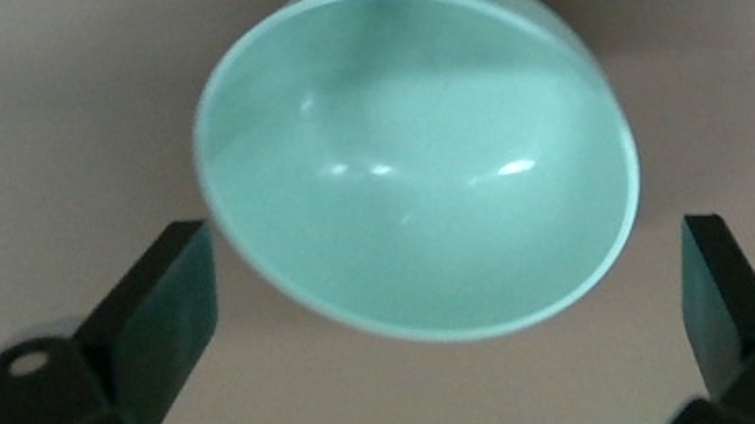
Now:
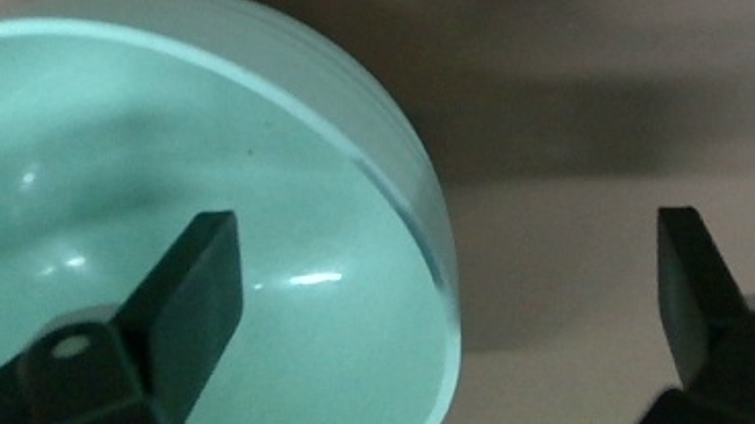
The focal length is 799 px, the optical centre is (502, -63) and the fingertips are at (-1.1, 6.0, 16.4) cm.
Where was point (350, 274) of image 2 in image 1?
[539, 161]
